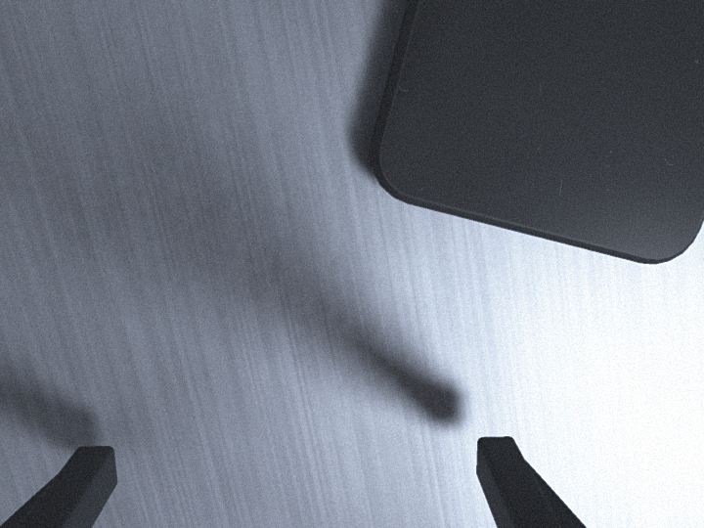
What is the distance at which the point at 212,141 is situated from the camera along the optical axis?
14.1cm

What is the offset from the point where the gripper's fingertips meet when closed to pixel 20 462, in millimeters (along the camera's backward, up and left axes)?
(-6, -2, 65)

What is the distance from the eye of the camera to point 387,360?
15.5cm

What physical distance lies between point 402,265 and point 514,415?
1.85 inches

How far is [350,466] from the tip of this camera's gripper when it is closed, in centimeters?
1.8

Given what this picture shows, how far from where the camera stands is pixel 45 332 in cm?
14.8

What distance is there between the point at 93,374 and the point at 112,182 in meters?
0.045

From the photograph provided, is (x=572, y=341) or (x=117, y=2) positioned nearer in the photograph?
(x=117, y=2)

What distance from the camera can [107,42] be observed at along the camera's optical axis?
13.5 cm

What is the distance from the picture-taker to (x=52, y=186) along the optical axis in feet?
0.463

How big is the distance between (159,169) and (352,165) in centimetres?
4.1

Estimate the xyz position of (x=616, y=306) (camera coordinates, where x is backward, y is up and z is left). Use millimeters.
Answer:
(-156, -10, -62)

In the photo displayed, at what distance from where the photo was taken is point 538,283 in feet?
0.503

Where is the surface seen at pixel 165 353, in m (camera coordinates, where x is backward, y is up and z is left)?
(-0.151, -0.020, 0.043)

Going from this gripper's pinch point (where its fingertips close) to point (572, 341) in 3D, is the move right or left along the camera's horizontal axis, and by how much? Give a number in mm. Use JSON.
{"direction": "right", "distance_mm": 65}

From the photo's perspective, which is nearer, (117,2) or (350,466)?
(117,2)

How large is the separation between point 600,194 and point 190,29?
3.64 inches

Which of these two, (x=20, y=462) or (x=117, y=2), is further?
(x=20, y=462)

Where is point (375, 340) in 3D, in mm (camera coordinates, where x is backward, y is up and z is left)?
(-154, -18, -6)

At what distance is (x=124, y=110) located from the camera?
0.139 m

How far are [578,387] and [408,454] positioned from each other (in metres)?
0.044

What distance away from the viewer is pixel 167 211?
5.67 inches

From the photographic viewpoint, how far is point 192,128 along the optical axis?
140 mm

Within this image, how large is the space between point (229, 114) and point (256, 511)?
0.310 ft
